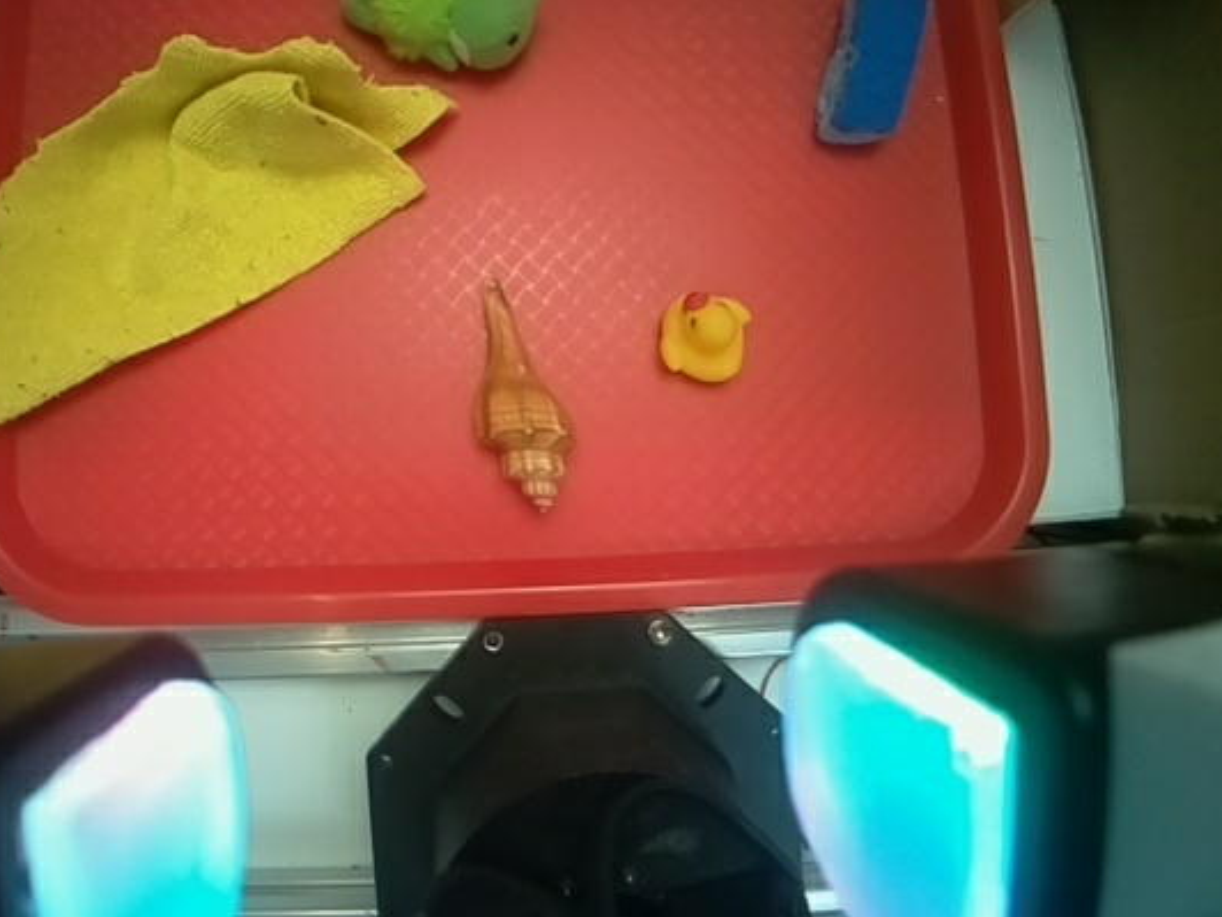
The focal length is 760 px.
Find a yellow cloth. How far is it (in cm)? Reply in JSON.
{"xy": [171, 219], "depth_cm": 27.9}
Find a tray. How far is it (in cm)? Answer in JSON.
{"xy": [513, 538], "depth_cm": 28.2}
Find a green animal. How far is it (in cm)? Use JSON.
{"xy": [437, 5], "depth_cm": 26.9}
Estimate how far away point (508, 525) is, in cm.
28.2
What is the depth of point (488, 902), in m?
0.19
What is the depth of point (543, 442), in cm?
26.2
